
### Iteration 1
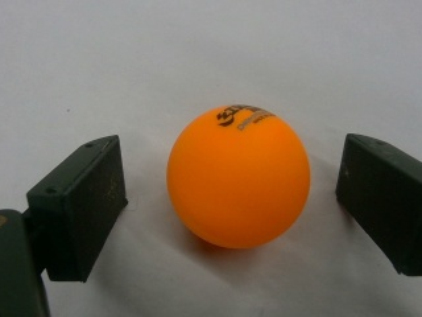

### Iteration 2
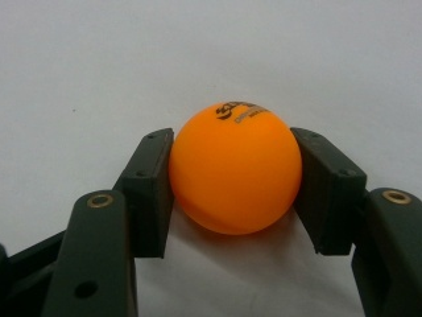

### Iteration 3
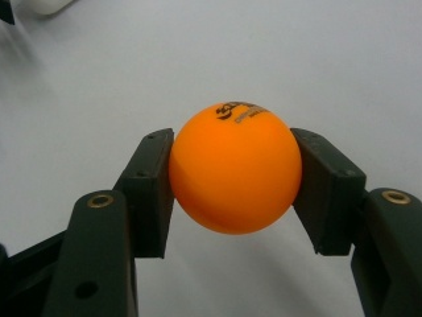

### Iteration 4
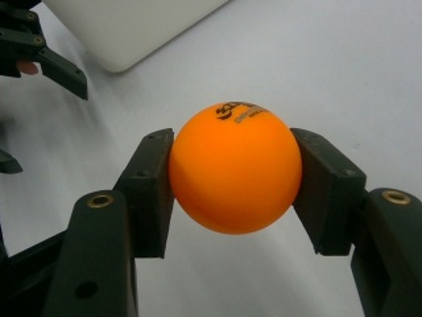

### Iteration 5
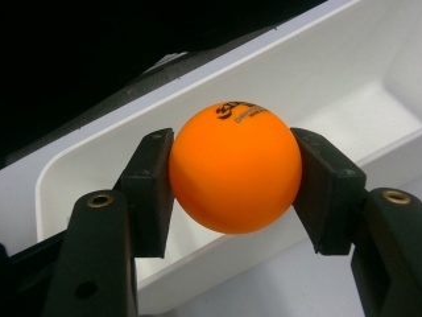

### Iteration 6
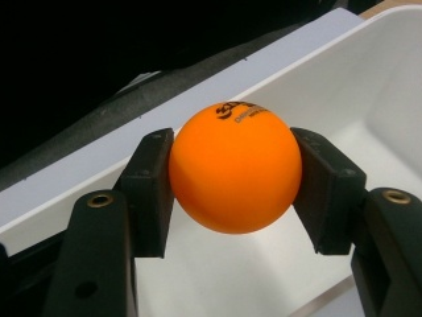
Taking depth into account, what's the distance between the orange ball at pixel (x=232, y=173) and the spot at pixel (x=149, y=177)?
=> 23 millimeters
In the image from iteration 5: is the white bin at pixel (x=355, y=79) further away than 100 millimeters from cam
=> Yes
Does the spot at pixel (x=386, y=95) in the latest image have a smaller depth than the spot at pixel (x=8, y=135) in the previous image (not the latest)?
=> Yes
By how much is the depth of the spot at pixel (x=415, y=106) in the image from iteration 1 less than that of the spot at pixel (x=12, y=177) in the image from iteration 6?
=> 1029 millimeters
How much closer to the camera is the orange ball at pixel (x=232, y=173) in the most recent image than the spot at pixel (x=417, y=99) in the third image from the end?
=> 105 millimeters
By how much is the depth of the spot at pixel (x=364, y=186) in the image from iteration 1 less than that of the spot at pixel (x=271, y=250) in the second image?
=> 20 millimeters
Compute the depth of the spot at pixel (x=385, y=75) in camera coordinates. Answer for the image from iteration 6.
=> 189 millimeters
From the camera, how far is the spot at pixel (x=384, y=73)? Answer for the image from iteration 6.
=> 187 millimeters
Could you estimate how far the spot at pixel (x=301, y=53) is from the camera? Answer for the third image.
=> 196 millimeters
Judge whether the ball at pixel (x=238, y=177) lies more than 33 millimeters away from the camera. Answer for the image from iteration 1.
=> Yes
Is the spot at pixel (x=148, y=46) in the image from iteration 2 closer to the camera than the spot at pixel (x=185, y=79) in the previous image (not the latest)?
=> Yes
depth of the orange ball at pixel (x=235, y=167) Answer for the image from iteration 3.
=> 80 millimeters
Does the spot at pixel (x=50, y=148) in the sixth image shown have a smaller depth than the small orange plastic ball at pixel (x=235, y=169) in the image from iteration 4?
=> No
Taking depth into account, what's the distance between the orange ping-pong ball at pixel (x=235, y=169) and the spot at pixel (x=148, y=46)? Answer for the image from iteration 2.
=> 91 millimeters
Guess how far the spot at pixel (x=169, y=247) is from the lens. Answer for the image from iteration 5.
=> 232 millimeters
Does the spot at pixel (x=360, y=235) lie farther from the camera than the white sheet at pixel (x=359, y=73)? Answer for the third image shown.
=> No
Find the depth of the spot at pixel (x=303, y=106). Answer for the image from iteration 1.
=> 118 millimeters
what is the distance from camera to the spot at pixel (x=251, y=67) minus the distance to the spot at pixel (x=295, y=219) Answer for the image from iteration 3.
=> 52 millimeters
